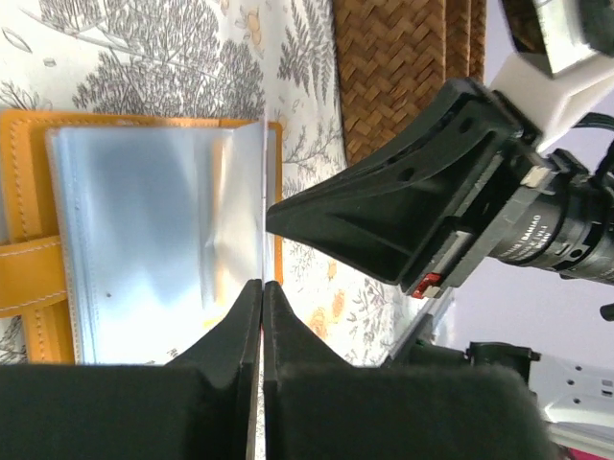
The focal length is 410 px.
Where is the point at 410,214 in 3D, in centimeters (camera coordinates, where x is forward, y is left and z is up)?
(21.7, -5.2, 0.8)

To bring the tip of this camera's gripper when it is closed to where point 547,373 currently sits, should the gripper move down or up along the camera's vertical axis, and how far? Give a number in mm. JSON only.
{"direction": "down", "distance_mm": 134}

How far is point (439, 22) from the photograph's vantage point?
0.279m

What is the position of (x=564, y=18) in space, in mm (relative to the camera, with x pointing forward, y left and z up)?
(163, -96, 79)

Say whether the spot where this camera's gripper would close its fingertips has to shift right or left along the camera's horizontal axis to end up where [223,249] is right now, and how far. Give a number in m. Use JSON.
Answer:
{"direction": "left", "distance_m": 0.027}

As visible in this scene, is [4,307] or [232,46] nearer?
[4,307]

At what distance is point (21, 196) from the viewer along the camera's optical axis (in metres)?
0.121

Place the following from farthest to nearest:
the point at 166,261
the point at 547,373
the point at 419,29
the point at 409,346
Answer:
1. the point at 409,346
2. the point at 547,373
3. the point at 419,29
4. the point at 166,261

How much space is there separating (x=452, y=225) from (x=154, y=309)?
14.0 cm

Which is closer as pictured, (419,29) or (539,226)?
(539,226)

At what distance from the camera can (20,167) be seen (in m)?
0.119

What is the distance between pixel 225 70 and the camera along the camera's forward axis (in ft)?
0.693

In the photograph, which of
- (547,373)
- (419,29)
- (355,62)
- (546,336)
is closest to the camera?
(419,29)

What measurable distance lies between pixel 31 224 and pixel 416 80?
10.31 inches

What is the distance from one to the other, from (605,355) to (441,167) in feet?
2.453

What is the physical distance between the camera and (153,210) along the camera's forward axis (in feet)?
0.527

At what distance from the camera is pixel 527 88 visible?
0.629 ft

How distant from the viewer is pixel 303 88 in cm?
28.2

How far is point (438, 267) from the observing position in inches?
8.44

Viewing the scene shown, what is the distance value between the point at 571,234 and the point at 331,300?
0.181 m

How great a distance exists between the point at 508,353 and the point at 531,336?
13.70 inches

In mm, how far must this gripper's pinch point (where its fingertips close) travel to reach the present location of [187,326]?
58

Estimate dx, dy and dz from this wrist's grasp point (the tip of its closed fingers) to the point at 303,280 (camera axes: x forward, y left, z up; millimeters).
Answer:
(152, -13, -16)

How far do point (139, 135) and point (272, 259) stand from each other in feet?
0.408

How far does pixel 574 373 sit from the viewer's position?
0.452 meters

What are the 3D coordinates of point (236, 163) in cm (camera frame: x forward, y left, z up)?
(21.0, 3.7, 3.4)

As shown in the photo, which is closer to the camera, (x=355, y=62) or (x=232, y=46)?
(x=232, y=46)
